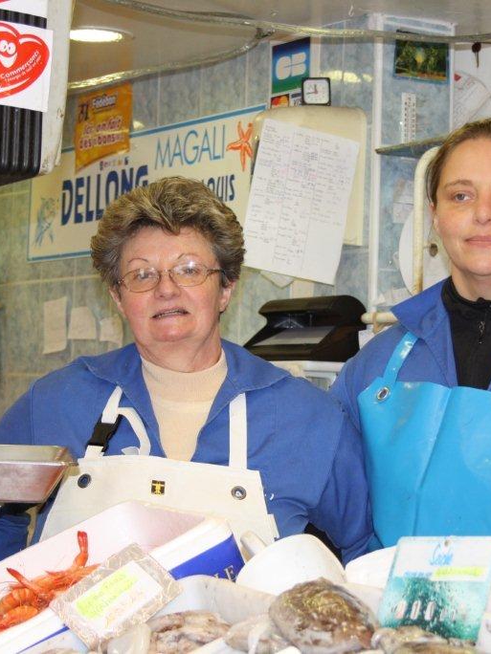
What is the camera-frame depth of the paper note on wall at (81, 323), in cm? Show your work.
Opposite edges: (82, 306), (82, 340)
True size across the line of sight ~ 17.8 cm
Size in the image = 340 - 306 = 34 px
Focal length ~ 1080 px
Depth = focal length * true size / size in the image = 1080 * 17.8 / 34 = 565.4 cm
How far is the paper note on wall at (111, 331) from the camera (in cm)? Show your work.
Opposite edges: (111, 316), (111, 346)
True size across the line of sight ~ 15.4 cm
Size in the image = 346 - 316 = 30 px
Depth = focal length * true size / size in the image = 1080 * 15.4 / 30 = 554.4 cm
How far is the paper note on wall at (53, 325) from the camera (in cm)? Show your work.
Opposite edges: (55, 299), (55, 353)
True size across the line of sight ~ 29.2 cm
Size in the image = 353 - 299 = 54 px
Depth = focal length * true size / size in the image = 1080 * 29.2 / 54 = 584.0 cm
